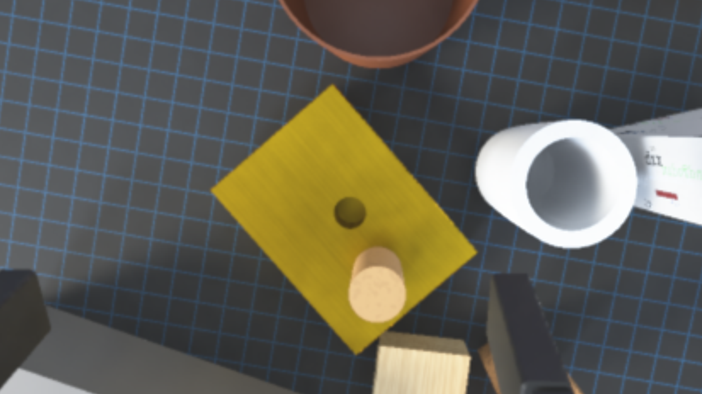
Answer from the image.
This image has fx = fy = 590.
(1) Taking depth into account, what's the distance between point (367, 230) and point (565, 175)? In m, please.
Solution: 0.081 m
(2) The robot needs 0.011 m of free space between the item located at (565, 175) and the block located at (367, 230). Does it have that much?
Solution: Yes
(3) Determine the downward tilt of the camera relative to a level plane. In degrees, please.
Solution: 83 degrees
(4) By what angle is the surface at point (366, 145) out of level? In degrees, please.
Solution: 0 degrees
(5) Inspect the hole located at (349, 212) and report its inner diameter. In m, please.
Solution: 0.013 m
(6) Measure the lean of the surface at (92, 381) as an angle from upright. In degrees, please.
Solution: 0 degrees
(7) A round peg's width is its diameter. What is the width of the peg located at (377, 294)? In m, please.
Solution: 0.019 m
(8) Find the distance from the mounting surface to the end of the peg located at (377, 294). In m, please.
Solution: 0.034 m
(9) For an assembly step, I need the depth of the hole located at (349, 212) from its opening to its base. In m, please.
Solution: 0.017 m
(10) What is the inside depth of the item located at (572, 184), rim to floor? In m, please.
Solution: 0.066 m
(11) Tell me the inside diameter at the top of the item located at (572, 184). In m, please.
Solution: 0.029 m
